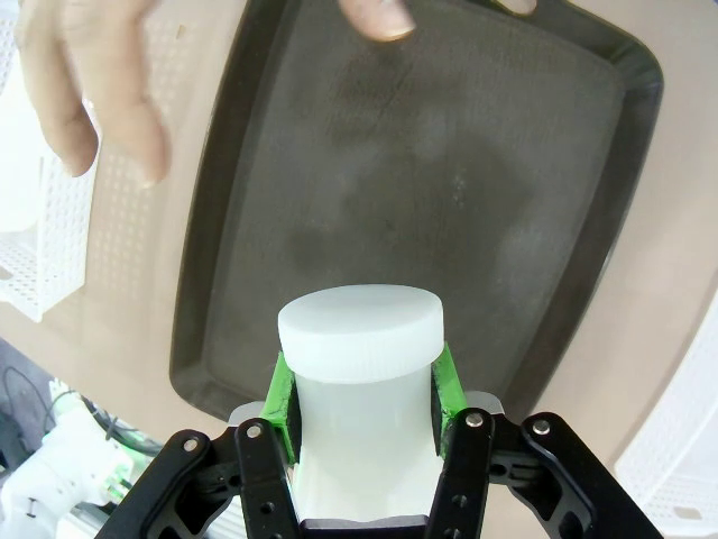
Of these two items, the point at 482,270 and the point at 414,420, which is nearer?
the point at 414,420

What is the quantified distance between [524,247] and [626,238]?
8.5 cm

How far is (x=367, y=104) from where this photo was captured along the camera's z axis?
0.853 feet

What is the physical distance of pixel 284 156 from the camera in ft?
0.914

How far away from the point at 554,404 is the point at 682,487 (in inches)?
8.73

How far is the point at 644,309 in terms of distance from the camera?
27.1cm

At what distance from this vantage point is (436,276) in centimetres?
28.9

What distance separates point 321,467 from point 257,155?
0.225 meters

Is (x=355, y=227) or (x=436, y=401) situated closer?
(x=436, y=401)

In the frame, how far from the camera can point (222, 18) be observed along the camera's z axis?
25.4cm

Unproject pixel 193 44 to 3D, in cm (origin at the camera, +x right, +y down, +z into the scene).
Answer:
(-13.1, -18.4, 26.3)

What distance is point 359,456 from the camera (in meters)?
0.127

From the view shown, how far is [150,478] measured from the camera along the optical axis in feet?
0.293

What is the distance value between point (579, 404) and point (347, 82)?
0.315m

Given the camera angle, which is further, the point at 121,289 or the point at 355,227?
the point at 121,289

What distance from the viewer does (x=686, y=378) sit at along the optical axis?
0.854ft

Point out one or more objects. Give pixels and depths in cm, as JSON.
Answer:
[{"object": "flask", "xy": [359, 322], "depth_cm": 12.5}]

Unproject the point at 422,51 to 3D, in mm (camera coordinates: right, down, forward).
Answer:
(42, -154, 243)
